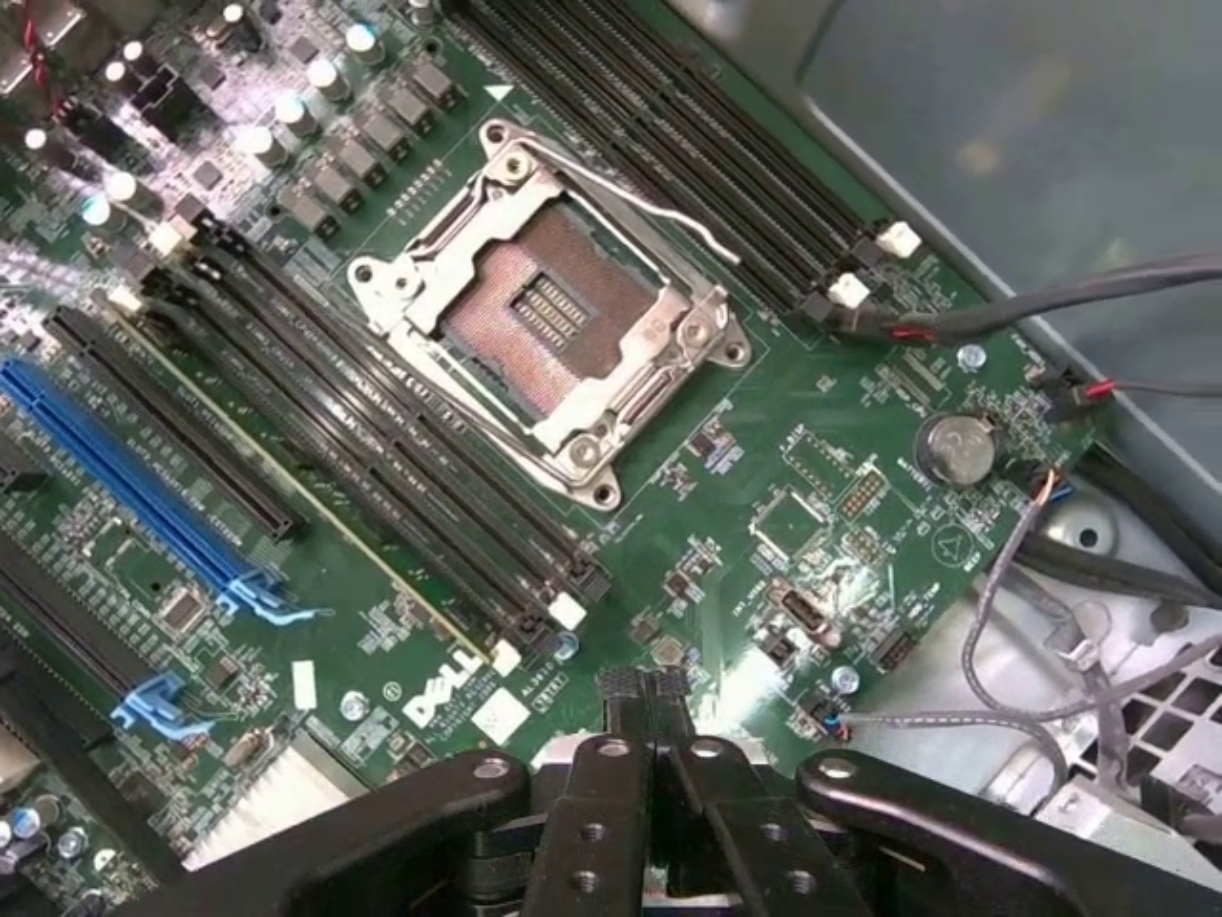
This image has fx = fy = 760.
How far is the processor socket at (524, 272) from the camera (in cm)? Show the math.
Actual size ≈ 8.3 cm
Endpoints: (449, 203), (665, 400)
Size in pixels = √((665 − 449)² + (400 − 203)²) = 292 px
Depth = focal length × actual size ÷ size in pixels = 760 × 8.3 ÷ 292 = 21.6 cm
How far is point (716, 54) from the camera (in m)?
0.222
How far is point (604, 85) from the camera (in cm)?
21.7
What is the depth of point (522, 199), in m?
0.213
